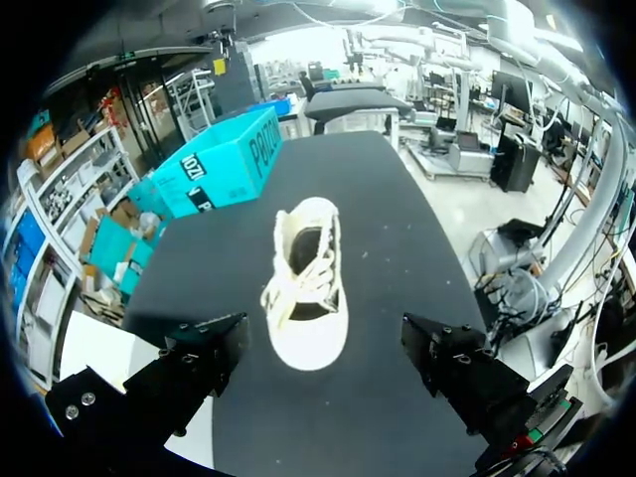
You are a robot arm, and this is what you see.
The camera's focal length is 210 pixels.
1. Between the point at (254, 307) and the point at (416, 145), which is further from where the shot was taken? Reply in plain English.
The point at (416, 145) is further away.
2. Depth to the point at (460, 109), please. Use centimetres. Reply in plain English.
143.6 centimeters from the camera.
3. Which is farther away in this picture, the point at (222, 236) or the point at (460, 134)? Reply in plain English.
The point at (460, 134) lies farther out.
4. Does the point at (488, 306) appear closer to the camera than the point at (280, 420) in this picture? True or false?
False
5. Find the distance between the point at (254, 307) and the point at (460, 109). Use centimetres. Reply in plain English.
Roughly 234.9 centimeters.
